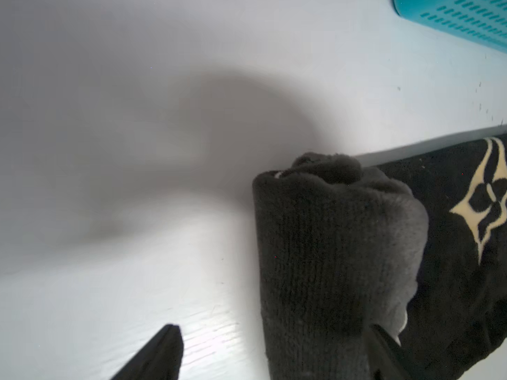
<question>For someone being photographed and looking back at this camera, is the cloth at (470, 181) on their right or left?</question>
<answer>Left</answer>
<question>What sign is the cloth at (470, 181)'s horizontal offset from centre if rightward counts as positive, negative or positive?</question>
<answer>Positive</answer>
